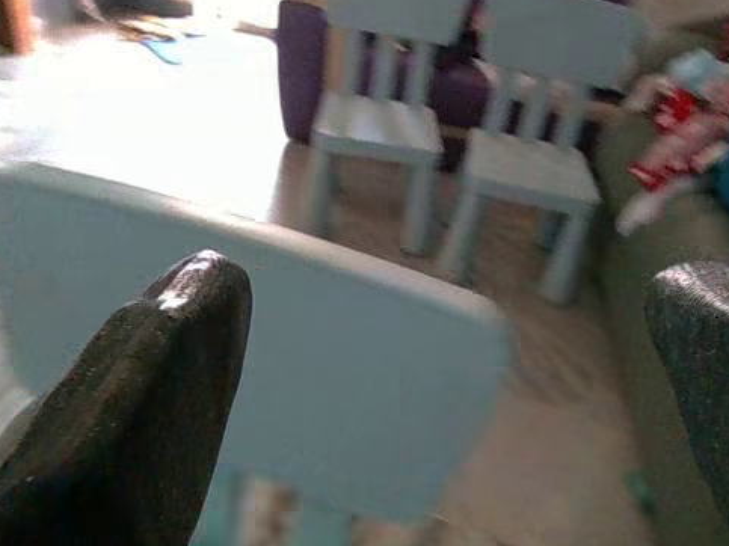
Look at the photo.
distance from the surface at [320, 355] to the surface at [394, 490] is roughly 11.1 cm
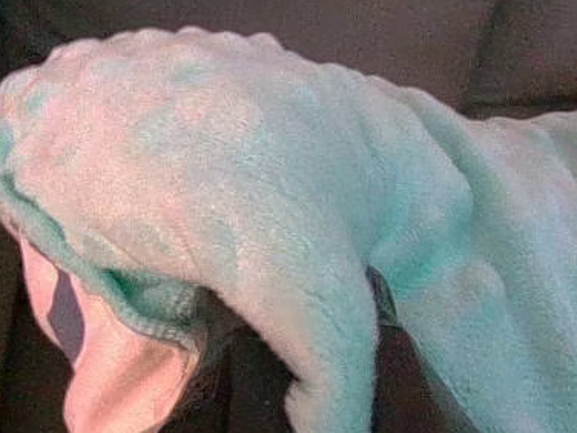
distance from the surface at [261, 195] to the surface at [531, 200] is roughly 8.5 cm
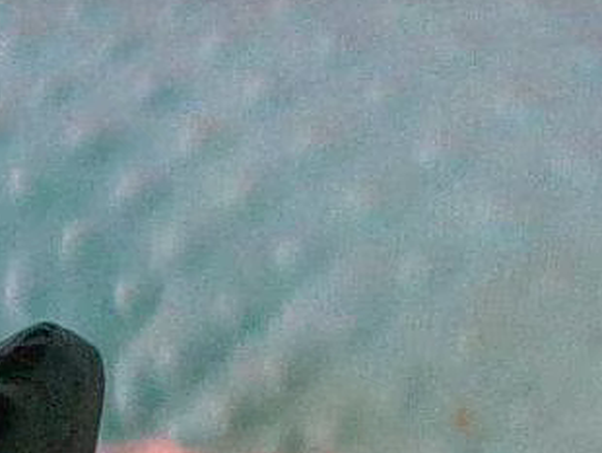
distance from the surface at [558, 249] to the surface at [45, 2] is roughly 11.6 cm
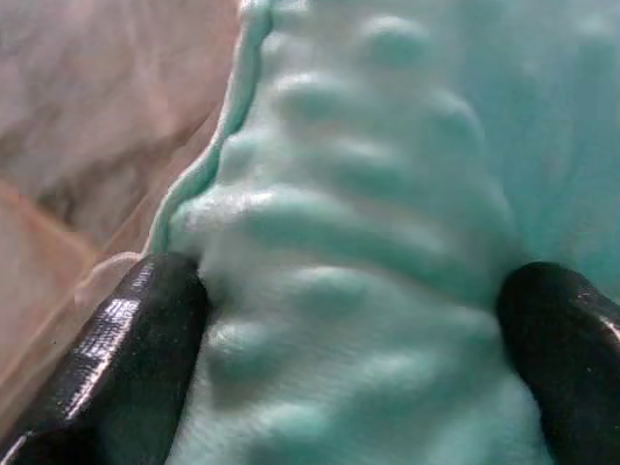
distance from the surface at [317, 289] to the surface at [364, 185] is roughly 2.1 cm
